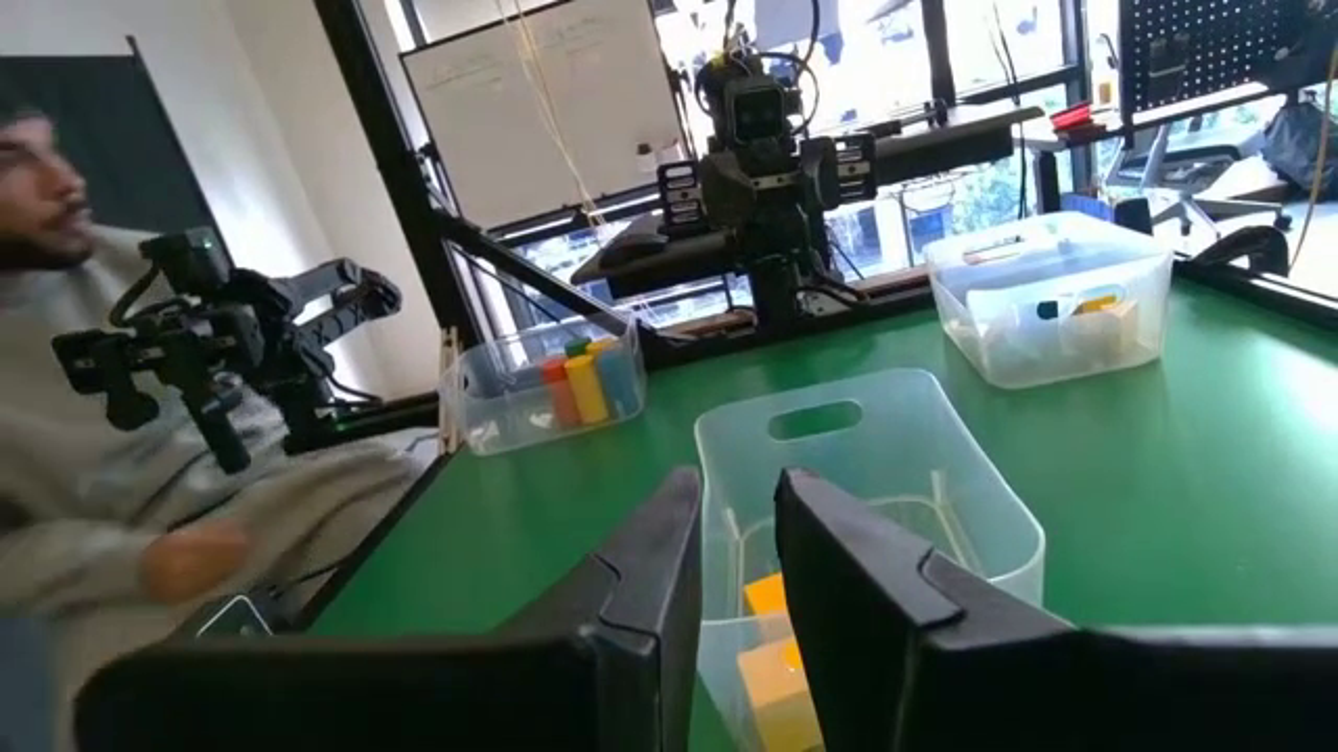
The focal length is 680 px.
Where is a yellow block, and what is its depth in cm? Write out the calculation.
Pixel: (582, 377)
Endpoints: (577, 358), (596, 422)
Apparent size = √((596 - 577)² + (422 - 358)²) = 67 px
Actual size ≈ 6.5 cm
Distance = focal length × actual size / apparent size = 680 × 6.5 / 67 = 66.0 cm
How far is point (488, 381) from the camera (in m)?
0.762
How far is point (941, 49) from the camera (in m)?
1.406
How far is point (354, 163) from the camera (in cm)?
297.7
